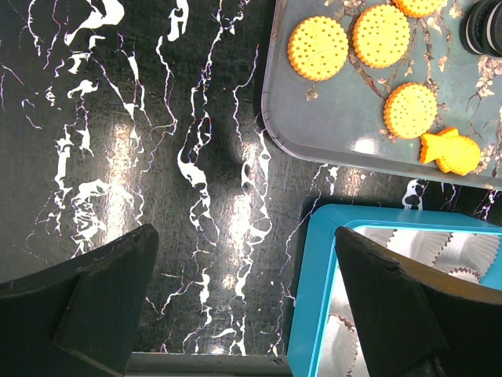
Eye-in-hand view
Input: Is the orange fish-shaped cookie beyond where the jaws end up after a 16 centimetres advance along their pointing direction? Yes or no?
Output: No.
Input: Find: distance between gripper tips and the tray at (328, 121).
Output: 15.6 centimetres.
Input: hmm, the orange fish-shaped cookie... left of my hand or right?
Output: Right.
